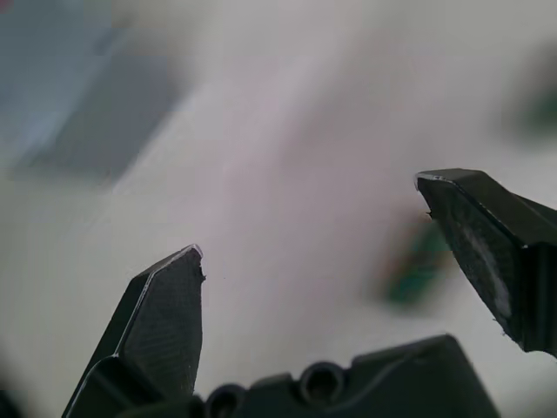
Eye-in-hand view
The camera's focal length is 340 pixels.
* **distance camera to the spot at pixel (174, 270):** 4 inches
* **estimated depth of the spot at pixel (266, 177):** 7 inches
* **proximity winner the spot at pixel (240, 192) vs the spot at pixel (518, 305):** the spot at pixel (518, 305)
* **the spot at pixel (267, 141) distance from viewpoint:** 7 inches
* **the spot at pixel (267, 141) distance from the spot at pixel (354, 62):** 2 inches
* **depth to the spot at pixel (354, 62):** 7 inches
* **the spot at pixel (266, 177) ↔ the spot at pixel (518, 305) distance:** 5 inches
